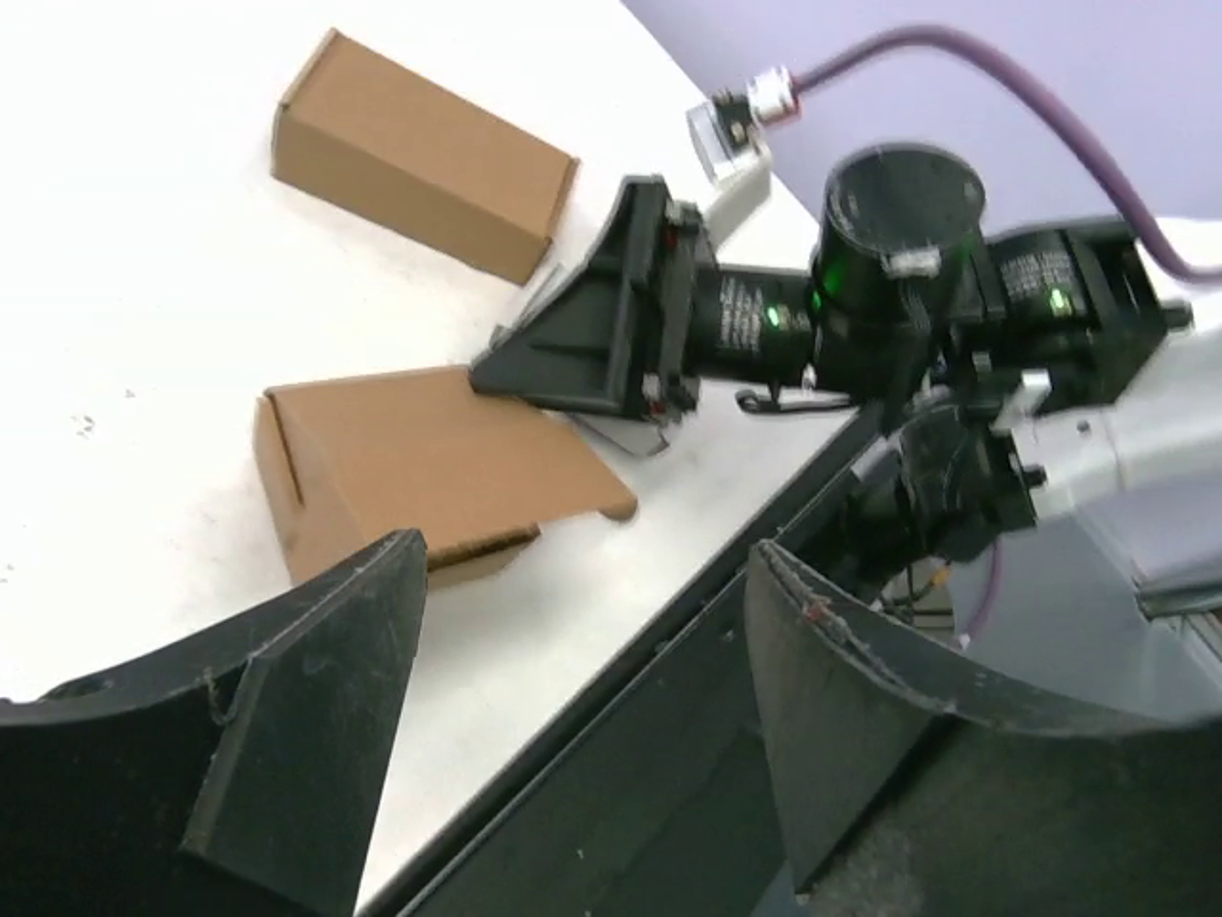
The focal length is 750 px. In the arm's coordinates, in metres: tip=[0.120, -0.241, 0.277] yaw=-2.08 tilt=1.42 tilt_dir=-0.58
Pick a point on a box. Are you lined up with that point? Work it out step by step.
Box: pixel (371, 138)
Spot straight below the gripper: (352, 747)
Offset right in the image ≈ -0.060 m, after correcting for the viewing angle (in raw pixels, the point is right of the landing spot)
Offset up in the image ≈ 0.340 m
Image right, in the arm's axes = (cos(yaw), sin(yaw)) = (cos(-2.08), sin(-2.08)) = (-0.487, -0.873)
Image up, in the arm's axes = (-sin(yaw), cos(yaw)) = (0.873, -0.487)
Move = offset right × image right + offset up × image up = -0.060 × (-0.487, -0.873) + 0.340 × (0.873, -0.487) = (0.326, -0.113) m
Target = tip + move = (0.120, -0.241) + (0.326, -0.113) = (0.446, -0.354) m
Length of the move = √(0.326² + (-0.113)²) = 0.345 m
Lined up (within 0.02 m)? 0.345 ≥ 0.02, so no
